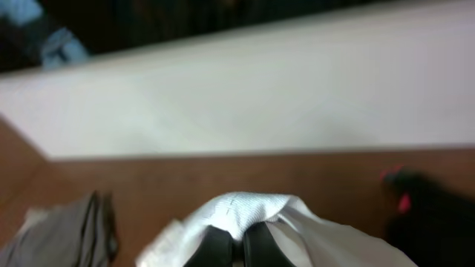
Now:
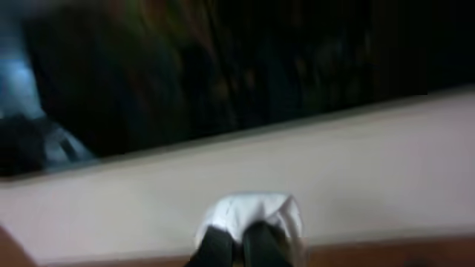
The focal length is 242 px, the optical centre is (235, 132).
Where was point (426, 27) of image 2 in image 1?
out of view
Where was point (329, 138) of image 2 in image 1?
[351, 30]
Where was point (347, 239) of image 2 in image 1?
[346, 146]
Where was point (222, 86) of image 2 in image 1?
out of view
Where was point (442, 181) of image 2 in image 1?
[464, 89]
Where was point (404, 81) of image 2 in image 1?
out of view
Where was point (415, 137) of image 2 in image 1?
[453, 33]
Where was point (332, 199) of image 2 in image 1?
[339, 103]
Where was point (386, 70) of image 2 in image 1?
out of view
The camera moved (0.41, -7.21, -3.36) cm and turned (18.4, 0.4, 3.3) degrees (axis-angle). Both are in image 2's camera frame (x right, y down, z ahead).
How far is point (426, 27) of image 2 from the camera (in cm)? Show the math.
Same point in image 1: out of view, so can't triangulate
Depth ≈ 47.4 cm
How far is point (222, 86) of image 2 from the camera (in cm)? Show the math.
Same point in image 1: out of view, so can't triangulate
Depth ≈ 58.8 cm
